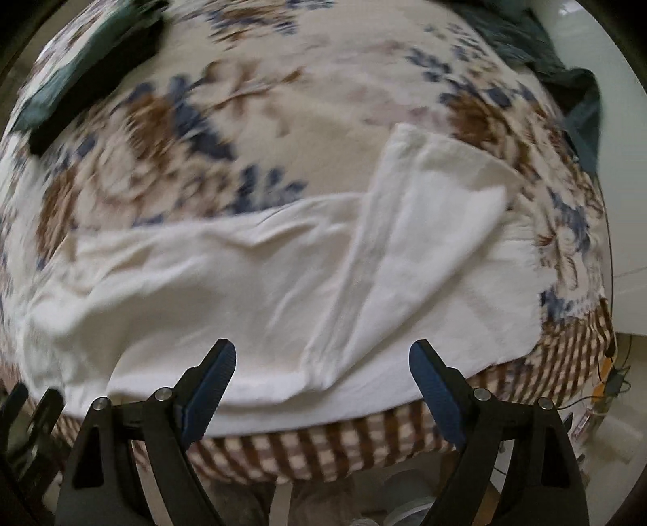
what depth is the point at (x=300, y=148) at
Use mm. 162 mm
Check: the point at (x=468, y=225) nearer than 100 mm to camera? no
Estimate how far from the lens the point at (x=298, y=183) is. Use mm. 163 mm
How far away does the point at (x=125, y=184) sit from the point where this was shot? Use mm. 161 mm
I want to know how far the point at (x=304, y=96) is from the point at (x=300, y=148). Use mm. 52 mm
